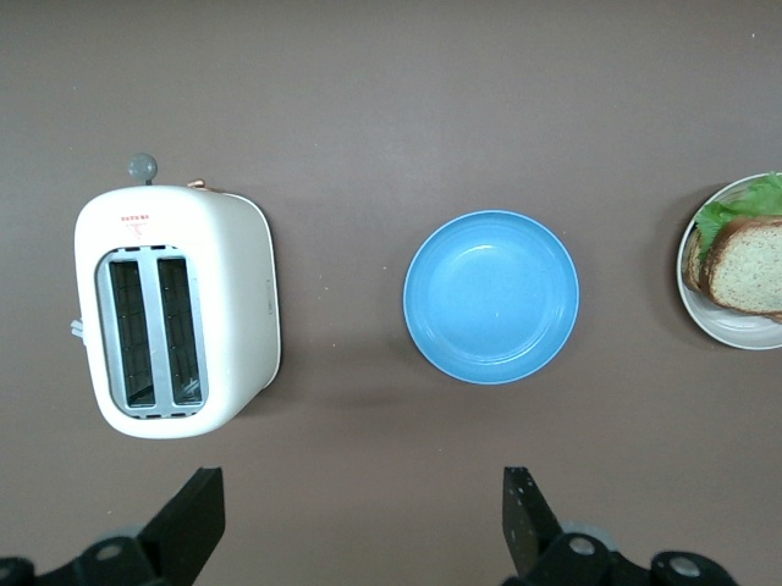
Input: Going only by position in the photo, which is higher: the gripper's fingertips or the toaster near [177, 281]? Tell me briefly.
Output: In the photo, the toaster near [177, 281] appears higher than the gripper's fingertips.
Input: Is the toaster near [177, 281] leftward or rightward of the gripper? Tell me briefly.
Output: The toaster near [177, 281] lies to the gripper's left.
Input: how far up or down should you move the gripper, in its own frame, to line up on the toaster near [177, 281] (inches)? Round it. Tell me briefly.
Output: Move 2 in up.
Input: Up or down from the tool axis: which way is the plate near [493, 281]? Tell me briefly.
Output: You'd move up.
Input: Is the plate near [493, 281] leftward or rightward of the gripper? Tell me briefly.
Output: The plate near [493, 281] lies to the gripper's right.
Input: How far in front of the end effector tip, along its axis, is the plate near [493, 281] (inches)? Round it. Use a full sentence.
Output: The plate near [493, 281] lies ahead of the gripper tips, along the gripper axis, by 15 in.
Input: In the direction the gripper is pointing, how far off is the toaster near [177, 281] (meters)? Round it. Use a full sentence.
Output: Ignoring sideways offset, the toaster near [177, 281] is ahead of the fingertips along the gripper's axis by 0.26 m.
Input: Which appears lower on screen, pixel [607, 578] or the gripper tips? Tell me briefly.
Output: Pixel [607, 578] is lower in the image.
